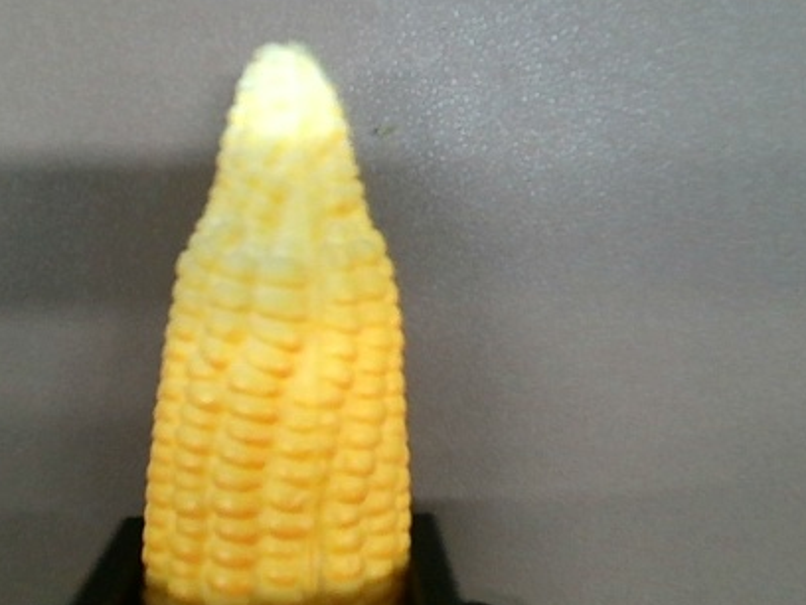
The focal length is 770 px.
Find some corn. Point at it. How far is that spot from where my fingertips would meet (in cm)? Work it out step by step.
Where the fingertips would meet: at (280, 548), depth ≈ 16.4 cm
Corn: at (275, 552), depth ≈ 12.5 cm
Ahead = object depth - fingertip depth = 12.5 - 16.4 = -3.9 cm
Right of the fingertips ≈ 0.2 cm
Down from the fingertips ≈ -1.3 cm
Straight-line distance = √(ahead² + right² + down²) = √((-3.9)² + 0.2² + (-1.3)²) = 4.1 cm
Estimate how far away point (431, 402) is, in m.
0.149
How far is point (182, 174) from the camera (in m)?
0.142
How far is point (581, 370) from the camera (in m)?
0.149
